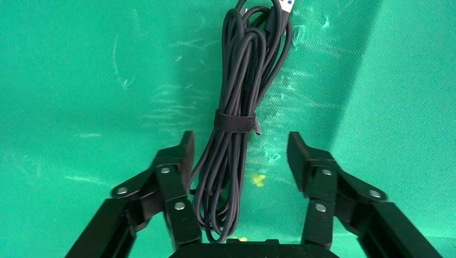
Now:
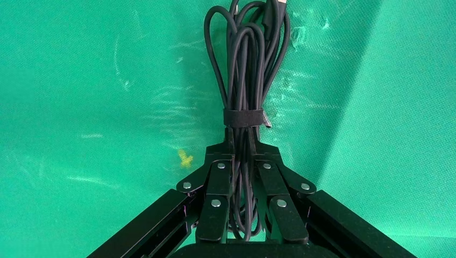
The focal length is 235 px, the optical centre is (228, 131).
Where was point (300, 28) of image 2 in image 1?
[300, 27]
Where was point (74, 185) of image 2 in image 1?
[72, 184]
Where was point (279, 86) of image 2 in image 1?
[279, 85]
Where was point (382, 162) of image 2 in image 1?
[382, 161]
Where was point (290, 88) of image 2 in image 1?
[289, 87]
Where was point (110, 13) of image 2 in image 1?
[109, 11]
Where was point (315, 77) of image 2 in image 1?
[315, 76]
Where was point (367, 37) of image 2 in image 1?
[367, 35]
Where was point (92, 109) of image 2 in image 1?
[91, 108]
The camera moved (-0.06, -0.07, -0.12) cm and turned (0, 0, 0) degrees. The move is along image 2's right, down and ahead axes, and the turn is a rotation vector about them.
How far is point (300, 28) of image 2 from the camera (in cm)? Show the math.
In image 1: (300, 27)
Lens distortion: small
Corrected for the turn = (300, 27) rotated by (0, 0, 0) degrees = (300, 27)
Shift in y = 27 - 28 = -1 px, too small to triangulate
Depth: about 16.4 cm
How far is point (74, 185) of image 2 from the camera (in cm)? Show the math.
In image 1: (72, 184)
Lens distortion: small
Corrected for the turn = (72, 184) rotated by (0, 0, 0) degrees = (72, 184)
Shift in x = 72 - 74 = -2 px, too small to triangulate
Depth: about 21.2 cm
